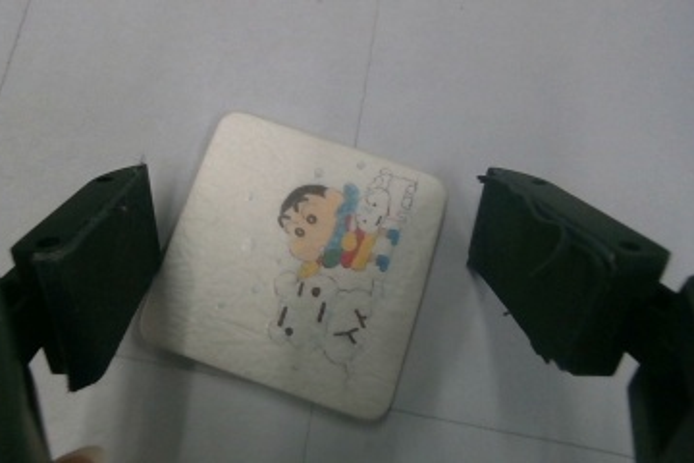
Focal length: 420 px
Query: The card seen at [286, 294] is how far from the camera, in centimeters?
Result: The camera is separated from the card seen at [286, 294] by 10 cm.
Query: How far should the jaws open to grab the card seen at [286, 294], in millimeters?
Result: Width-wise, the card seen at [286, 294] comes in at 61 mm.
